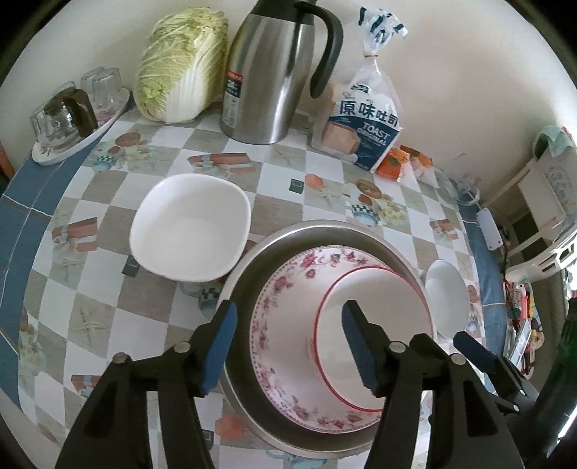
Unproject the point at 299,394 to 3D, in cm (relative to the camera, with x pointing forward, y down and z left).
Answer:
(16.3, 12.8, -1.0)

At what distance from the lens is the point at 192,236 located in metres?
0.239

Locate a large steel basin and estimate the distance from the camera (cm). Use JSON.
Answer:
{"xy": [271, 245], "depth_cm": 19.9}

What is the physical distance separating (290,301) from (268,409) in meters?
0.101

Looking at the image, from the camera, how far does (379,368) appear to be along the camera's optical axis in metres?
0.068

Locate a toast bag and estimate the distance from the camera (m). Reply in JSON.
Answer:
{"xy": [364, 123], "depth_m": 0.288}

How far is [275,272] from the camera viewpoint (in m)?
0.188

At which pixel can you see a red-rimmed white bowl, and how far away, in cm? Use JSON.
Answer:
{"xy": [392, 302], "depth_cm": 17.9}

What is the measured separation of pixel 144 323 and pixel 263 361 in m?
0.133

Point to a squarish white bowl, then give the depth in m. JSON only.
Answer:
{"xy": [191, 238], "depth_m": 0.238}

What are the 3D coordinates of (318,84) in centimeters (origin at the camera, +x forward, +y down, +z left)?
(22.2, -20.5, -3.9)

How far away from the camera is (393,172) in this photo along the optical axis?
36.9cm

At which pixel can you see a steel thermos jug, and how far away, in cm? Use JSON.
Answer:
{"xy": [271, 72], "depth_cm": 23.2}

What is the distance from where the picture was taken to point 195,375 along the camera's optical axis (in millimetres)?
65

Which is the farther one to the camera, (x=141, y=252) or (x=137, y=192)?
(x=137, y=192)

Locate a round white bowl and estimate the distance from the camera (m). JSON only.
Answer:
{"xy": [447, 303], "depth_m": 0.265}

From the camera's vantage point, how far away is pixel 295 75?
24.7cm

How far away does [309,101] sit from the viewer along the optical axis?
1.301 ft

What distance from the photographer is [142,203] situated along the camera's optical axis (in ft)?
0.578

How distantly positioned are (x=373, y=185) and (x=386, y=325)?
0.871 feet

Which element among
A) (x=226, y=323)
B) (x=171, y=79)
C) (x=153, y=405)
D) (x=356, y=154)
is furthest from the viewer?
(x=356, y=154)

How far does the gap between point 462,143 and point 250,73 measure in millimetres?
545

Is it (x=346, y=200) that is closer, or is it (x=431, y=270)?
(x=431, y=270)
